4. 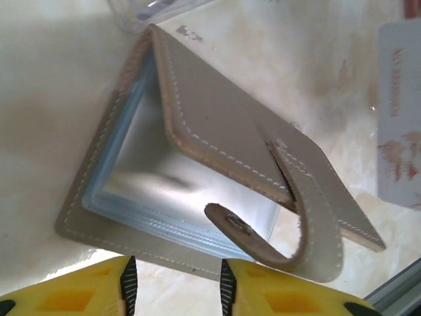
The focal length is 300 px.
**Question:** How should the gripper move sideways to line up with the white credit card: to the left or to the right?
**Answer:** right

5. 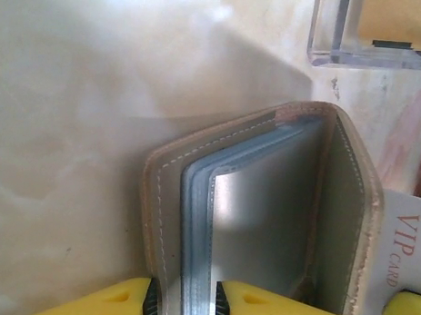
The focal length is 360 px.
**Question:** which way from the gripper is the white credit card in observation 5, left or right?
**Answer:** right

